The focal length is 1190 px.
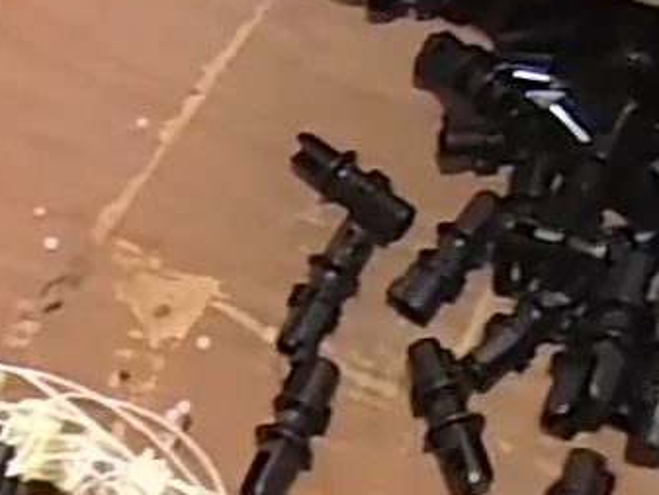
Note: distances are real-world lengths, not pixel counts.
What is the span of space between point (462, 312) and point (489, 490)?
0.275ft

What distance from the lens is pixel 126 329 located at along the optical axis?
53.0 centimetres

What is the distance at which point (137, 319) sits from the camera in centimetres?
53.2

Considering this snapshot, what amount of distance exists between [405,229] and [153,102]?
14.8cm

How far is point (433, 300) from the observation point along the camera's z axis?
0.511 metres

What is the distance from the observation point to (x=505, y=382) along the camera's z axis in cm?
50.0

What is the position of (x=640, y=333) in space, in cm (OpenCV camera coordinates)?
(12.0, 3.3, 45.9)

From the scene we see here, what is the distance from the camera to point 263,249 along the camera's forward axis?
54.7 cm

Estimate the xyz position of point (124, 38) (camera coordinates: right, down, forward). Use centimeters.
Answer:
(-10.6, -10.9, 61.6)

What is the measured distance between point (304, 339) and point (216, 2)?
214 millimetres

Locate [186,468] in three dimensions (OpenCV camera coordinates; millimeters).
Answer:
(-57, 89, 488)

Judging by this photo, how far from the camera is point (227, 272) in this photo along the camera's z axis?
21.33 inches

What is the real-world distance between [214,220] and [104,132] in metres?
0.078

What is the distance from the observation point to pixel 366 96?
0.590 metres

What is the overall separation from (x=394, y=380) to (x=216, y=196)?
0.128 m

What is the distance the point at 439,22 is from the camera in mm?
610

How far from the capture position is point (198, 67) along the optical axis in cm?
60.5
